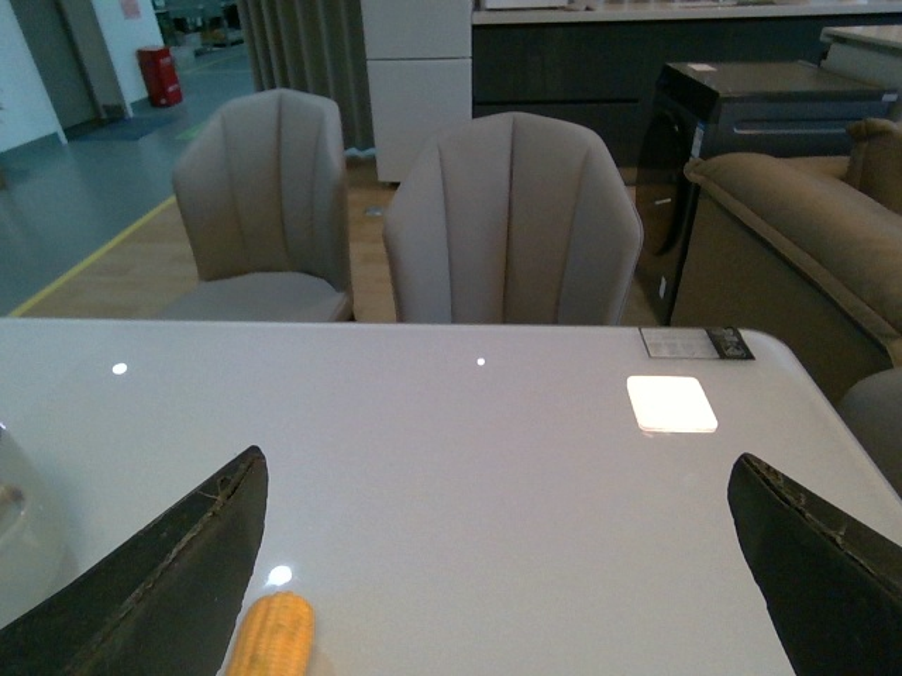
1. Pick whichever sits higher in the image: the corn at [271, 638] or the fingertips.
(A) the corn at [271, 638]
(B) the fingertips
B
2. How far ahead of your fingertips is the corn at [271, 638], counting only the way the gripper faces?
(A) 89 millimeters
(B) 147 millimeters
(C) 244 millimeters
B
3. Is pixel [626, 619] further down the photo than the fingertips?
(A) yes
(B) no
A
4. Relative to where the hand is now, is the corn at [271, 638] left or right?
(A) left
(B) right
A
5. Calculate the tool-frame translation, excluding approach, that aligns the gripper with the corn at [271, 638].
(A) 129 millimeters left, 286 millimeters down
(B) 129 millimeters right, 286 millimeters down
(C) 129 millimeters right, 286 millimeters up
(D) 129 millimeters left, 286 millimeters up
A
